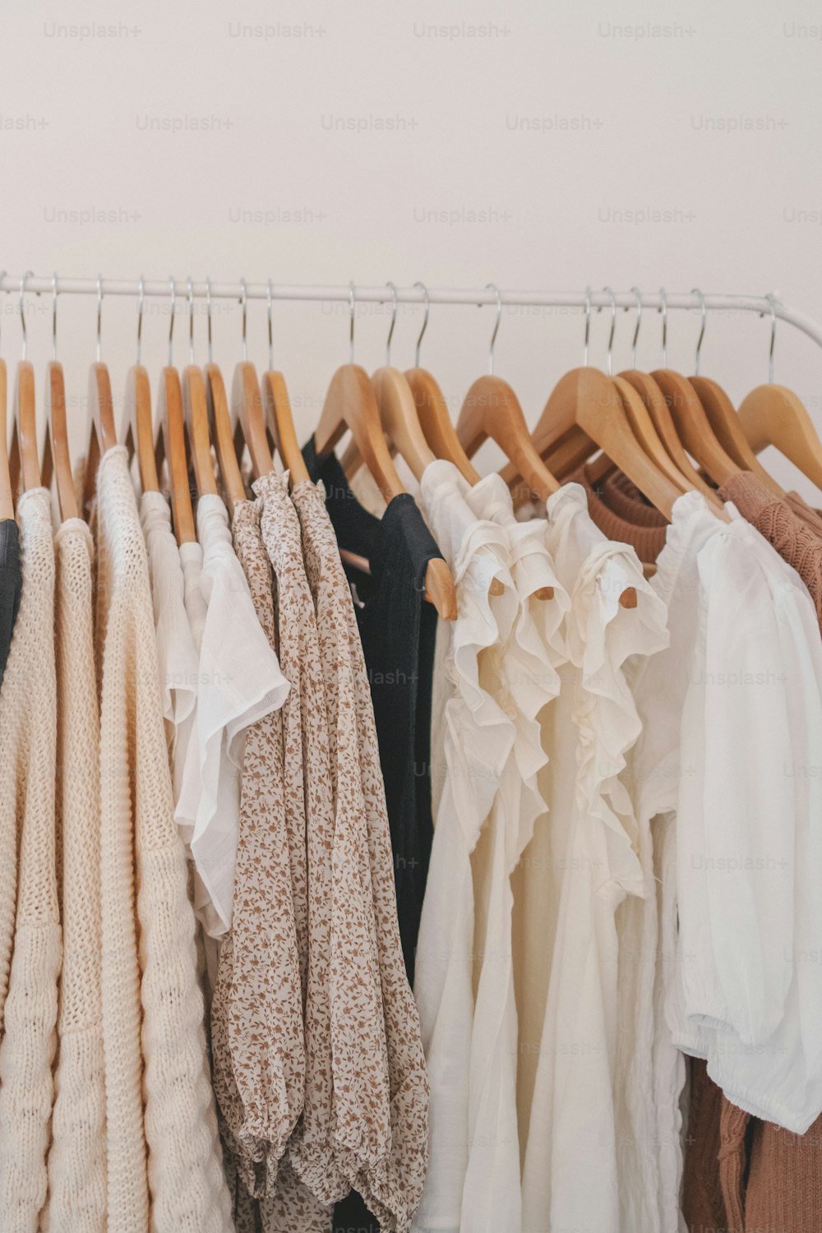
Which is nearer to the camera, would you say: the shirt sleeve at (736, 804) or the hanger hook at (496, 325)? The shirt sleeve is the nearer one.
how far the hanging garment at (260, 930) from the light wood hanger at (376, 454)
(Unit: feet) I get 1.3 ft.
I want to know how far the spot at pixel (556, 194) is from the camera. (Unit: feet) Looks like 5.6 ft.
